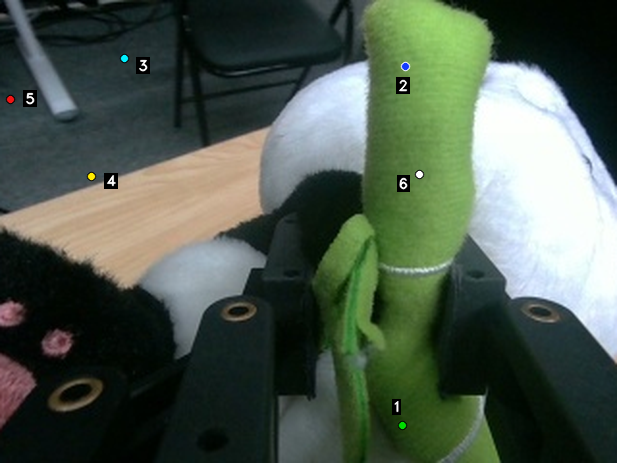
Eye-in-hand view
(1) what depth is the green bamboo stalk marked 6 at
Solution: Roughly 6.8 cm from the viewpoint.
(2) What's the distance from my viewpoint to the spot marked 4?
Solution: 122.6 cm or so.
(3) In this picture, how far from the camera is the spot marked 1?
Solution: That's 8.3 cm.
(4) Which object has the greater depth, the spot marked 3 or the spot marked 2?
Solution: Probably the spot marked 3.
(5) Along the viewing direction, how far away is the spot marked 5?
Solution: 139.6 cm from the camera.
